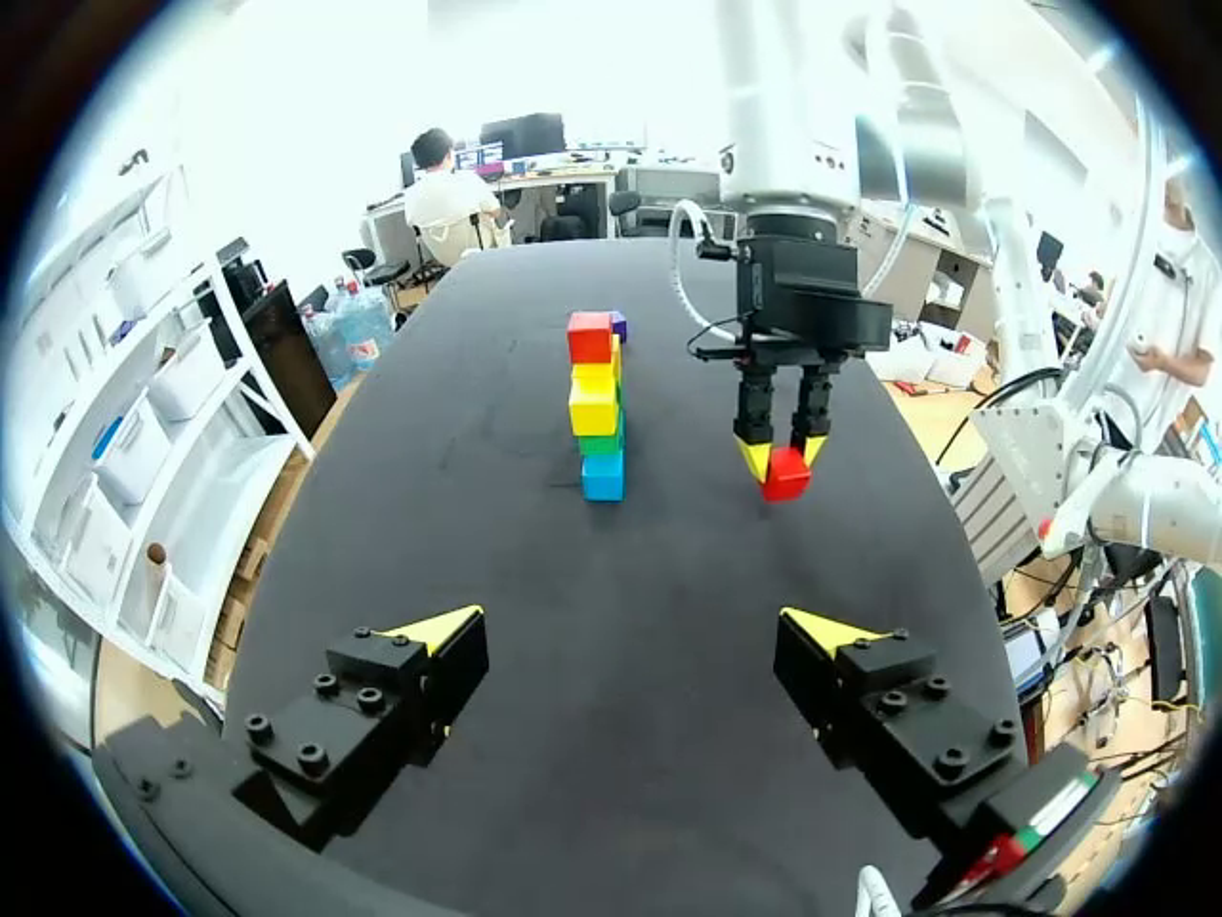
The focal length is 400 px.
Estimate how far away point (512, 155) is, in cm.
211.9
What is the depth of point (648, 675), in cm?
23.6
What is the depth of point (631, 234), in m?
2.193
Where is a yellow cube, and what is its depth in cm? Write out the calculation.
Pixel: (592, 396)
Edges: (593, 379), (593, 434)
Size in the image = 434 - 379 = 55 px
True size ≈ 4.0 cm
Depth = focal length · true size / size in the image = 400 · 4.0 / 55 = 29.1 cm
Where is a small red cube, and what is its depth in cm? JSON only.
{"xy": [592, 333], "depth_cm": 28.0}
